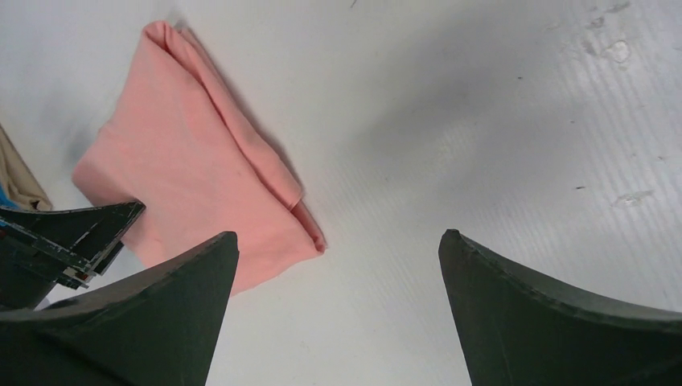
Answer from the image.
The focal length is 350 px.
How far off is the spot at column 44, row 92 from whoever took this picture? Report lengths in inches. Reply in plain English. The depth of the spot at column 44, row 92 is 17.0 in.
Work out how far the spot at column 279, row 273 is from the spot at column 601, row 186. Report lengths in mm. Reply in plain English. Measured in 3D, the distance from the spot at column 279, row 273 to the spot at column 601, row 186 is 253 mm.
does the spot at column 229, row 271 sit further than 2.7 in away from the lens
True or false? true
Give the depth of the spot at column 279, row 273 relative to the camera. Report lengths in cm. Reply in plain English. In camera coordinates, the spot at column 279, row 273 has a depth of 32.3 cm.
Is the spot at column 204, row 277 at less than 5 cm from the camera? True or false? false
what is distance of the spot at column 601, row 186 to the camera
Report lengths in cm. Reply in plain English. From where the picture was taken, the spot at column 601, row 186 is about 19.3 cm away.
